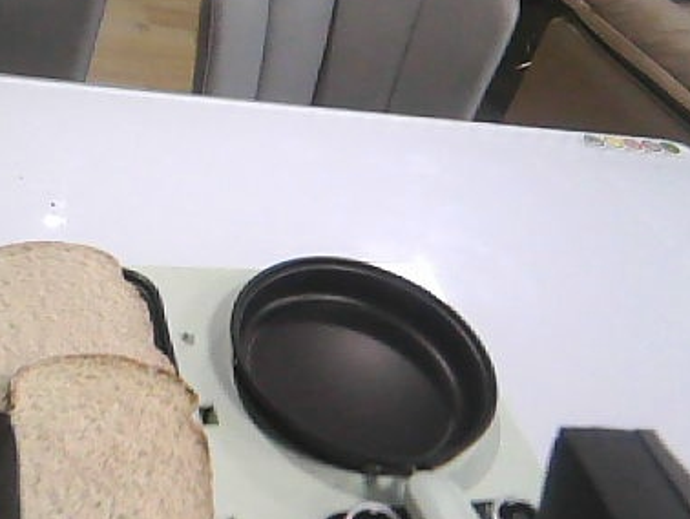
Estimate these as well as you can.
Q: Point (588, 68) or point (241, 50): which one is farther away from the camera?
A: Point (588, 68).
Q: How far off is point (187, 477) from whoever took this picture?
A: Roughly 42.1 cm.
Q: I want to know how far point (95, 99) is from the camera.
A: Roughly 80.9 cm.
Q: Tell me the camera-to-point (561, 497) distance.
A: Roughly 10.6 cm.
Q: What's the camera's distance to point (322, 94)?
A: Roughly 142.2 cm.
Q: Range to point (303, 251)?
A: Roughly 72.4 cm.
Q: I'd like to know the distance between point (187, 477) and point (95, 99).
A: Roughly 48.5 cm.
